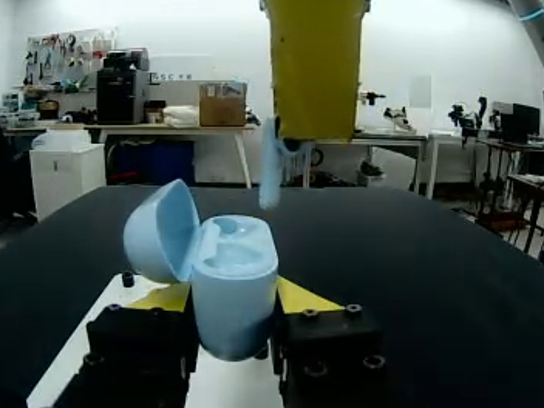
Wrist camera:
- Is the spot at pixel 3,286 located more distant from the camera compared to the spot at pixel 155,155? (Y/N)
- N
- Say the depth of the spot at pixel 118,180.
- 252 centimetres
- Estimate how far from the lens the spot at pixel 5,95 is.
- 250 centimetres
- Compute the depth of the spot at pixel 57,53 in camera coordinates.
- 259 centimetres
